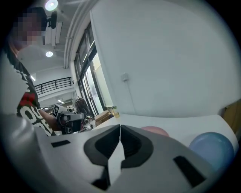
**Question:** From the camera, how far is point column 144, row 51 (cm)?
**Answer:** 46.6 centimetres

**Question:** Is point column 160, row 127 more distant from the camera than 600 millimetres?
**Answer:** no

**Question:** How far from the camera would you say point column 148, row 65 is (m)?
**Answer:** 0.491 metres

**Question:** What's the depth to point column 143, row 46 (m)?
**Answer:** 0.450 metres

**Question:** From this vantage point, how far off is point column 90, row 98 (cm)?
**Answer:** 233.3 centimetres

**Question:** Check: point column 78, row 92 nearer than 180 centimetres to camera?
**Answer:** no

